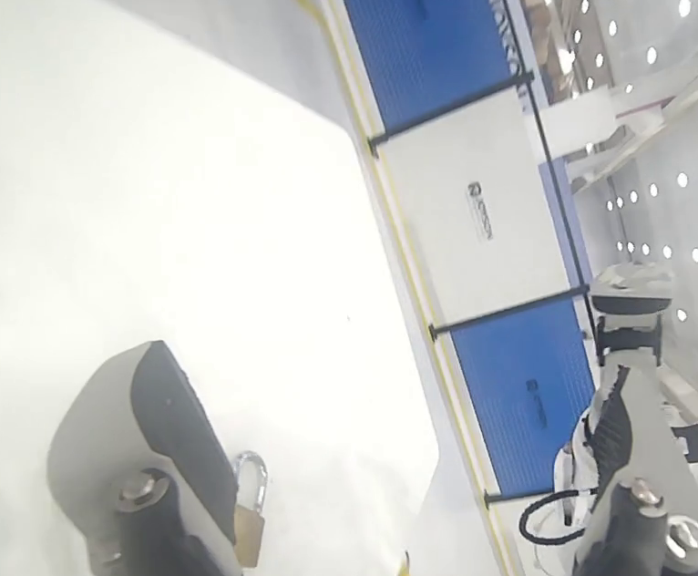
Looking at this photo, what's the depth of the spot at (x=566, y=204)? ~9.2 feet
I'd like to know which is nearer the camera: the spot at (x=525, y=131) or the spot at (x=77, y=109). the spot at (x=77, y=109)
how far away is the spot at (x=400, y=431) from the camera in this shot ~2.0 feet
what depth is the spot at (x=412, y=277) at ~10.8 feet
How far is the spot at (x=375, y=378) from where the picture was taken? ~1.9 feet
